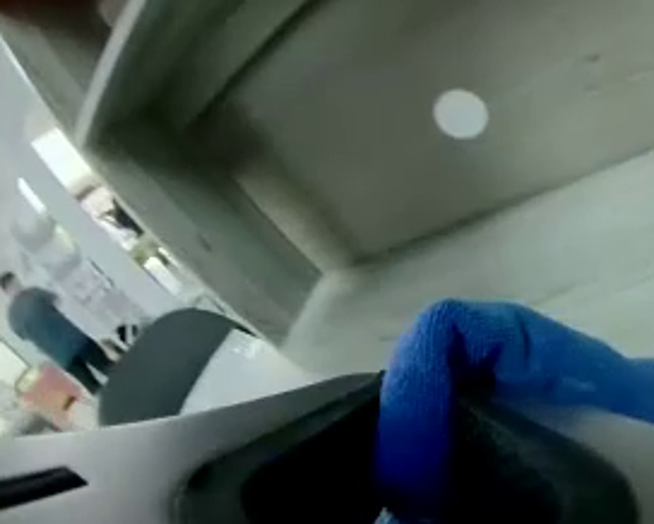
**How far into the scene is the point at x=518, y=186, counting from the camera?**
about 32.3 centimetres

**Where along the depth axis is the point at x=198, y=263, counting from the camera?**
about 43.9 centimetres

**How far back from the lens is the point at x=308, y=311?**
about 50.8 centimetres

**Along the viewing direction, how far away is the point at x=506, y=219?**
about 33.0 centimetres

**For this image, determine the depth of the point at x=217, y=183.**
about 48.1 centimetres

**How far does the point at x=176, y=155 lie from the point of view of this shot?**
about 44.7 centimetres

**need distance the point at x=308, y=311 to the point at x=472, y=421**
about 42.9 centimetres

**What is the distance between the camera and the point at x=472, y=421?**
about 8.4 centimetres

